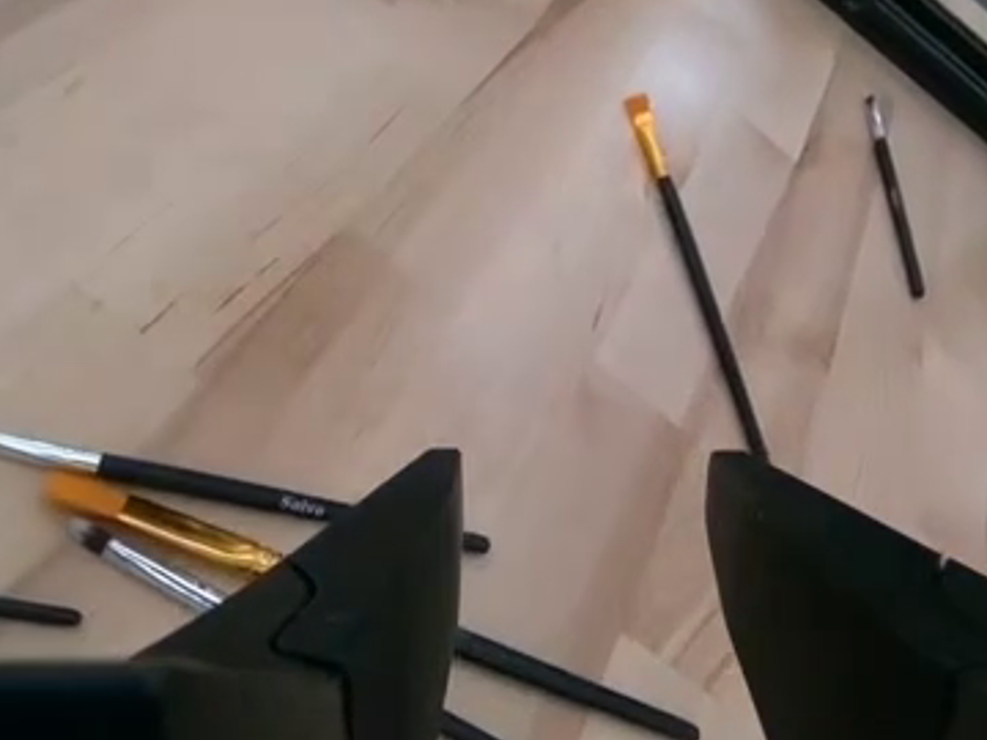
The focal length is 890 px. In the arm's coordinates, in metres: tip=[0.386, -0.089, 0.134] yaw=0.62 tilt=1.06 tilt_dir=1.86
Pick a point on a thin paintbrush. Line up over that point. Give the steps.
Thin paintbrush: at (138, 472)
Spot straight below the gripper: (262, 723)
Offset right in the picture: about -0.041 m
Offset up in the picture: about 0.053 m
Picture right, in the arm's axes = (cos(yaw), sin(yaw)) = (cos(0.62), sin(0.62)) = (0.814, 0.581)
Picture up, in the arm's axes = (-sin(yaw), cos(yaw)) = (-0.581, 0.814)
Move = offset right * picture right + offset up * picture up = -0.041 * (0.814, 0.581) + 0.053 * (-0.581, 0.814) = (-0.064, 0.019) m
Target = tip + move = (0.386, -0.089) + (-0.064, 0.019) = (0.322, -0.070) m
Length of the move = sqrt((-0.064)^2 + 0.019^2) = 0.067 m
Lined up to begin with (within 0.02 m)? 0.067 >= 0.02, so no
